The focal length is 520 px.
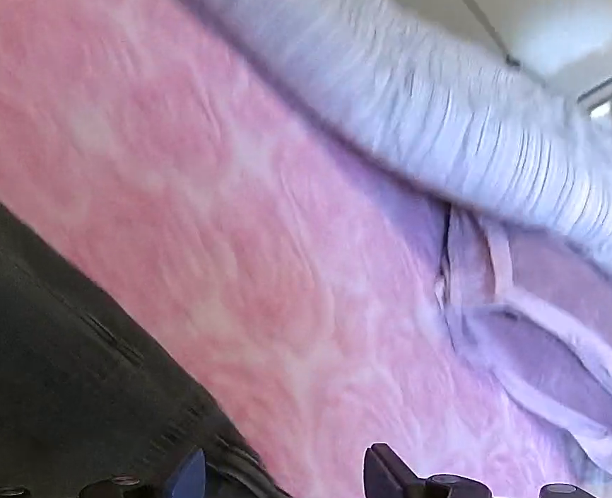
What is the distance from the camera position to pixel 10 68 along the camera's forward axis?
0.921 feet

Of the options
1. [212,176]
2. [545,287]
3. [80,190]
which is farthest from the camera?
[545,287]

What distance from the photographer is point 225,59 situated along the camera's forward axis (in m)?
0.490

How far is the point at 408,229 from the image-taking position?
0.632m

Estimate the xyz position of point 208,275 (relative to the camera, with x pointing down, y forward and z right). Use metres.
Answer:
(0.016, 0.327, -0.060)

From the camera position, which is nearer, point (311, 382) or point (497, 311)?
point (311, 382)

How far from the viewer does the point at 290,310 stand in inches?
14.71

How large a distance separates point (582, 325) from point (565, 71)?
147.0 centimetres

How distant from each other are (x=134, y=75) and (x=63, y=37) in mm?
64

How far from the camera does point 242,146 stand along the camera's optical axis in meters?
0.436

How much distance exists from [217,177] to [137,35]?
0.147 metres

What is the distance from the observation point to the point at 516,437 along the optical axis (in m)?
0.590

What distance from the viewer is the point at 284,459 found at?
11.32 inches

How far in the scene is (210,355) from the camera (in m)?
0.290

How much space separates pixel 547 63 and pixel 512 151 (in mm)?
1405

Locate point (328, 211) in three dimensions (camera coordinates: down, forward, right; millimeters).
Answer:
(-35, 495, 21)

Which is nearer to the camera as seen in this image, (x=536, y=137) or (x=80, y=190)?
(x=80, y=190)

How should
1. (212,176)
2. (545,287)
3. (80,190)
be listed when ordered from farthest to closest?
(545,287) > (212,176) > (80,190)

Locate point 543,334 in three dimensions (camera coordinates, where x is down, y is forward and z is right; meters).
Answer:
(0.094, 0.591, 0.290)

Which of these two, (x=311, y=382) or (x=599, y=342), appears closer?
(x=311, y=382)

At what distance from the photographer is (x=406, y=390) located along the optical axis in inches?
17.54

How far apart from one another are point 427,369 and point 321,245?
0.542 feet

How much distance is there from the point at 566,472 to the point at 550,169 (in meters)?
0.442
